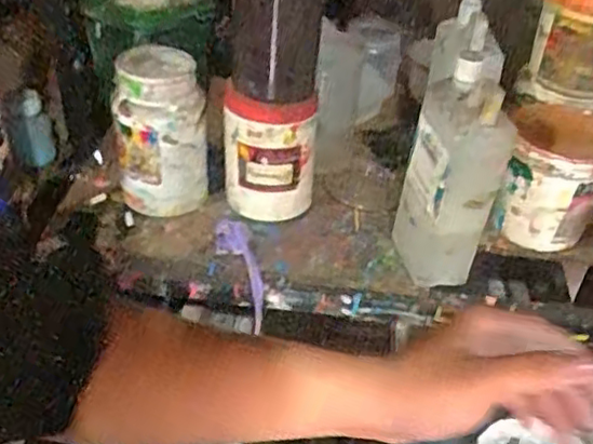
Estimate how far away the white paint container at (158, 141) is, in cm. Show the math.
Edge pixels: (156, 45), (162, 218)
Physical size: about 19.2 cm
Apparent size = sqrt((162 - 156)^2 + (218 - 45)^2) = 173 px
Focal length: about 690 px
Depth = focal length * physical size / apparent size = 690 * 19.2 / 173 = 76.6 cm
